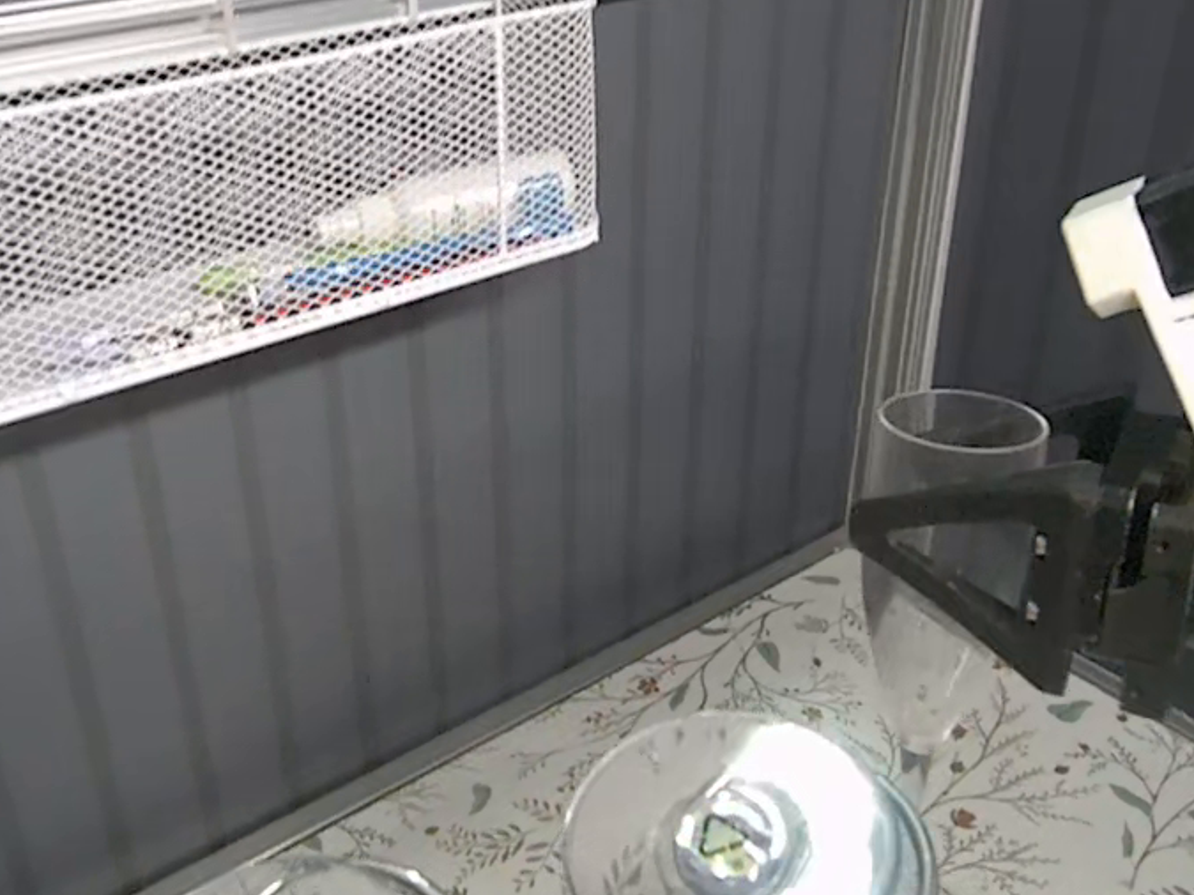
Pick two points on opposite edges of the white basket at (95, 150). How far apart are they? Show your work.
Actual span: about 16.5 cm
Endpoints: (75, 1), (128, 385)
Span in the image = sqrt((128 - 75)^2 + (385 - 1)^2) = 388 px
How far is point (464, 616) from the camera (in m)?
0.807
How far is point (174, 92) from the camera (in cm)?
43.6
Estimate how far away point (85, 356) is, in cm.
46.2
